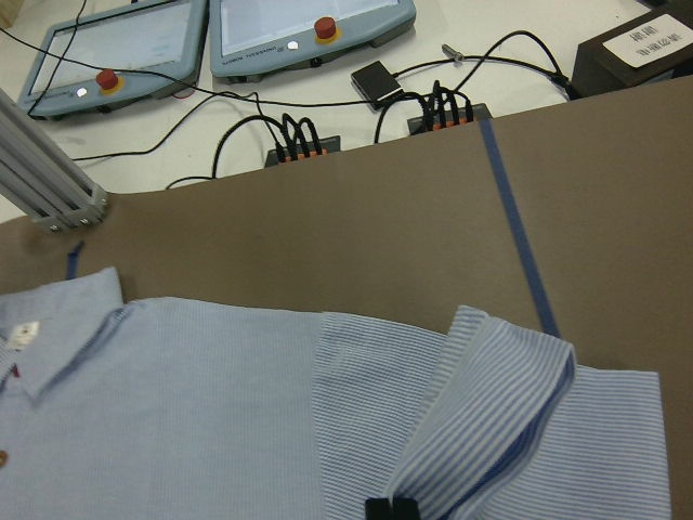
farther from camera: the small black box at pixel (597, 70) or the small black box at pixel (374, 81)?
the small black box at pixel (374, 81)
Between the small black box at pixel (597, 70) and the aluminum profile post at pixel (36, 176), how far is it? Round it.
55 cm
